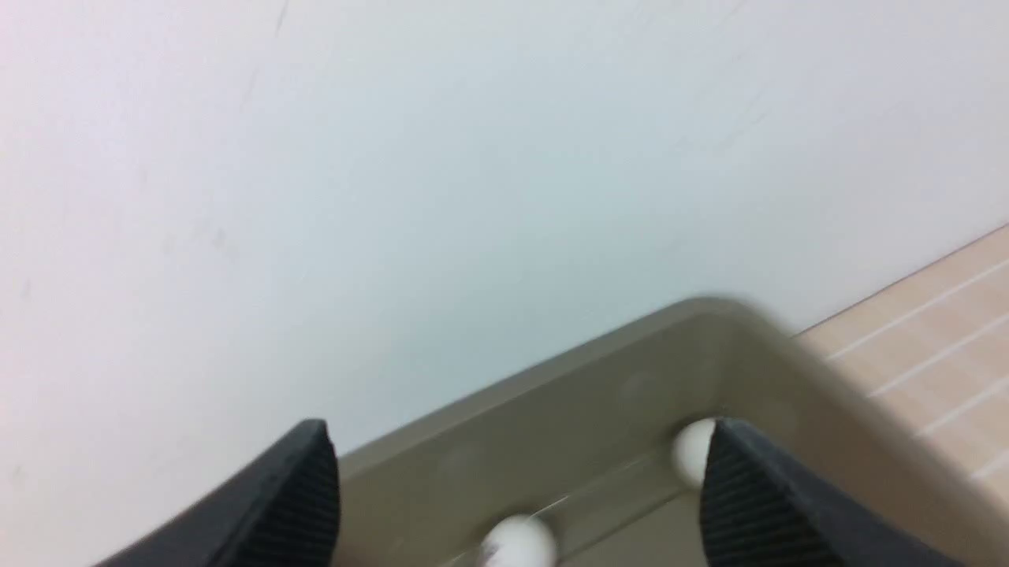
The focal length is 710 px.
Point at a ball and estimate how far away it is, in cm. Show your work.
Pixel: (520, 546)
Opposite edges: (483, 541), (554, 541)
Apparent size = 554 − 483 = 71 px
True size ≈ 4.0 cm
Depth = focal length × true size ÷ apparent size = 710 × 4.0 ÷ 71 = 40.0 cm
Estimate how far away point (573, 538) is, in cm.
42.5
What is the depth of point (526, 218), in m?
0.333
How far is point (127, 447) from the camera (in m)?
0.297
